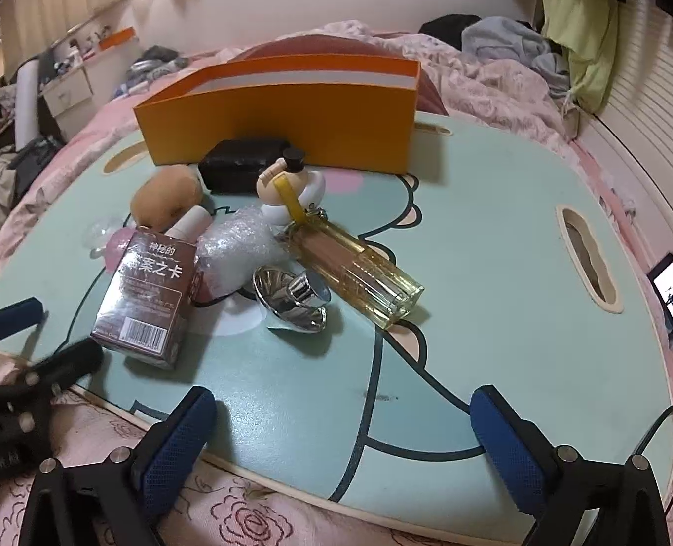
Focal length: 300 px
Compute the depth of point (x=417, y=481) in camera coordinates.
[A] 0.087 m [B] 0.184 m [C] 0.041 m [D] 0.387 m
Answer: A
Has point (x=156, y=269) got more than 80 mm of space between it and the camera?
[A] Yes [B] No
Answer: A
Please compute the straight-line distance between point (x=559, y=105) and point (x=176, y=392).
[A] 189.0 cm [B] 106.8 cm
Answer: B
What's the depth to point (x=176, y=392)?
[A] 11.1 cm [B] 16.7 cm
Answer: A
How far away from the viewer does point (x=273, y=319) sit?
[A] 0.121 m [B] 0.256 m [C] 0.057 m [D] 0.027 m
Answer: A
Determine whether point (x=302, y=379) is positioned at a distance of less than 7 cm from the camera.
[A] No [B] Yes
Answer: A
